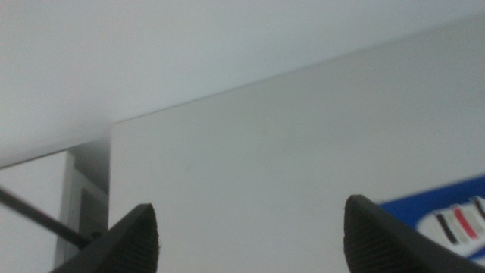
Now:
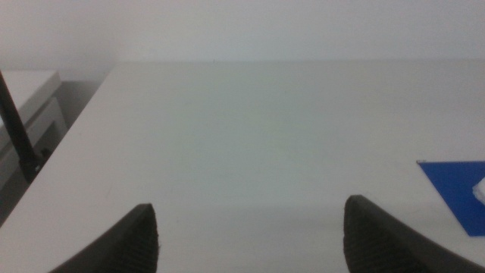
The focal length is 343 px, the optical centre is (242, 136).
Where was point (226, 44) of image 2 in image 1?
[201, 81]
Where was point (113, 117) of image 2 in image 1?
[135, 200]
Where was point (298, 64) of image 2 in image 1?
[270, 73]
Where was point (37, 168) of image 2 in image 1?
hidden
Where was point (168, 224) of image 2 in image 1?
out of view
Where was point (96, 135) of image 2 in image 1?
hidden
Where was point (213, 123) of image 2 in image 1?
[216, 186]
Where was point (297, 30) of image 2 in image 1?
[262, 53]
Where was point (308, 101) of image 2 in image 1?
[288, 132]
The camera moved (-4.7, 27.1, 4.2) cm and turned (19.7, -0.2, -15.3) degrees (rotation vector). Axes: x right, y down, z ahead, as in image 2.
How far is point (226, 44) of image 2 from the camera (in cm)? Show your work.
Same point in image 1: (201, 81)
Lens distortion: small
Corrected for the turn = (201, 81) rotated by (-19.7, 0.2, 15.3) degrees = (202, 190)
Disparity in y = 190 − 44 = 146 px
Pixels from centre = 190 − 136 = 54 px
Depth = (focal length × move down − pixels from centre × move ahead) ÷ disparity = (343 × 27.1 − 54 × 4.2) ÷ 146 = (9295.3 − 226.8) ÷ 146 = 9068.5 ÷ 146 = 62.1 cm
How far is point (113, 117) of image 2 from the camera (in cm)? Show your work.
Same point in image 1: (135, 200)
Lens distortion: small
Corrected for the turn = (135, 200) rotated by (-19.7, 0.2, 15.3) degrees = (92, 298)
Disparity in y = 298 − 117 = 181 px
Pixels from centre = 298 − 136 = 162 px
Depth = (focal length × move down − pixels from centre × move ahead) ÷ disparity = (343 × 27.1 − 162 × 4.2) ÷ 181 = (9295.3 − 680.4) ÷ 181 = 8614.9 ÷ 181 = 47.6 cm
